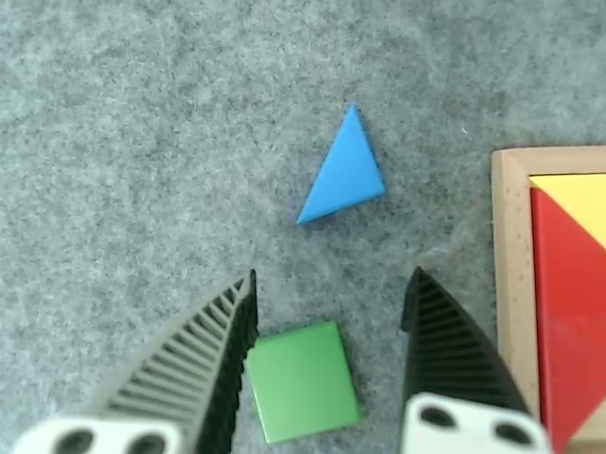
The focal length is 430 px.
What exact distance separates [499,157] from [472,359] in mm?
91

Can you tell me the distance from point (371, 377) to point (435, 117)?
10.0 centimetres

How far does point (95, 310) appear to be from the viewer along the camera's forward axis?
0.16 m

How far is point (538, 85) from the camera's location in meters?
0.16

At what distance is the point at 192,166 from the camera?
0.523 ft

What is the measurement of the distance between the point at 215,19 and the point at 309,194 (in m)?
0.08

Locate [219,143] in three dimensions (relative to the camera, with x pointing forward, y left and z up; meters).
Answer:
(0.160, 0.031, 0.032)

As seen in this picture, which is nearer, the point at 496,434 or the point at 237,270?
the point at 496,434

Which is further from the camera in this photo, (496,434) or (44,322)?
(44,322)

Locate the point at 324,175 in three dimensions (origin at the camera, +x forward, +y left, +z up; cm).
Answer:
(15.1, -0.8, 1.9)

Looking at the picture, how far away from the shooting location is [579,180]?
0.15m

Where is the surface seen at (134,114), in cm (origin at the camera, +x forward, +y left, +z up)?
(16.0, 6.2, 4.3)

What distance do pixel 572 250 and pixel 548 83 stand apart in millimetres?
63

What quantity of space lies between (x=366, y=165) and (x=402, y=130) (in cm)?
2.3

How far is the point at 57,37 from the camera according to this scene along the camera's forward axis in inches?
6.33

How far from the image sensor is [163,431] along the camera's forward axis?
0.07 meters

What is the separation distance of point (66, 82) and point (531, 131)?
17.5 centimetres

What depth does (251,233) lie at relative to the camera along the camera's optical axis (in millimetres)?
159

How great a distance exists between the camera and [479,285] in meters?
0.16

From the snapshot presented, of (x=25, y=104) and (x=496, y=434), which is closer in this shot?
(x=496, y=434)

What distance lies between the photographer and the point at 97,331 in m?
0.16
